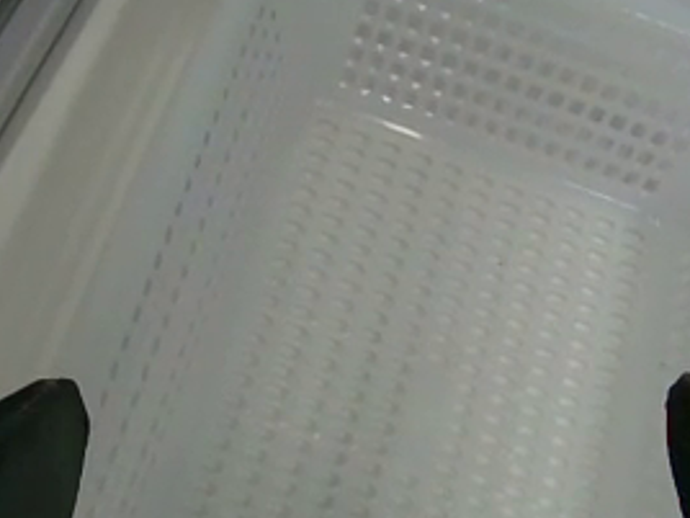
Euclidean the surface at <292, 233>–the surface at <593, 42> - 15.5 centimeters.
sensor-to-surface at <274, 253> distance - 44.7 centimeters.
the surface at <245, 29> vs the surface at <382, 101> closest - The surface at <245, 29>.
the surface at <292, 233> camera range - 45.2 centimeters.
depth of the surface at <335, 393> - 42.7 centimeters.
